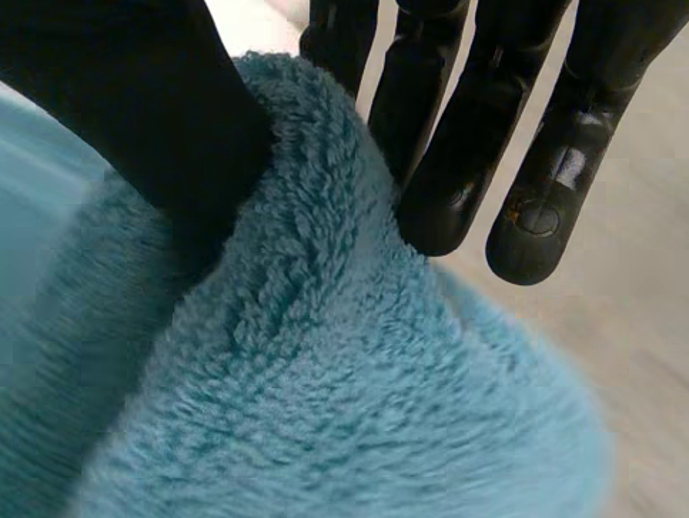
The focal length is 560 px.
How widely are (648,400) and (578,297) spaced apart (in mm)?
121

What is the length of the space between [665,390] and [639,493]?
103 millimetres

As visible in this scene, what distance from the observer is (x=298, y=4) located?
83.1cm

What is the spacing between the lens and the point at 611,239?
58.7 cm

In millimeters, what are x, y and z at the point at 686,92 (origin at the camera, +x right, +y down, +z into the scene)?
(350, -171, 568)

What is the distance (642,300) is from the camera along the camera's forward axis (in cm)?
56.1

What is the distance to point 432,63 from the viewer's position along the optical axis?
0.139 meters

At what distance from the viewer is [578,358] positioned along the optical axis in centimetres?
58.6

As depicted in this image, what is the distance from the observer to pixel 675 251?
0.551 meters

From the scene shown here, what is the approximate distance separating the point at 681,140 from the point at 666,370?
232mm

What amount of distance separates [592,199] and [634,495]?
303 mm

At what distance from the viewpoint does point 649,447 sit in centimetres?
53.6

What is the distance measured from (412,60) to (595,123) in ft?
0.154

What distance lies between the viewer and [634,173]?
23.02 inches

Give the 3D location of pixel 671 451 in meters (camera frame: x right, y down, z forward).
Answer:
(0.312, 0.184, 0.525)

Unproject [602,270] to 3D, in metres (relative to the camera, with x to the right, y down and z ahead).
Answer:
(0.272, 0.012, 0.587)

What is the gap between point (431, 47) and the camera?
13.8cm

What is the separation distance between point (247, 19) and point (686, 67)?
48.2cm
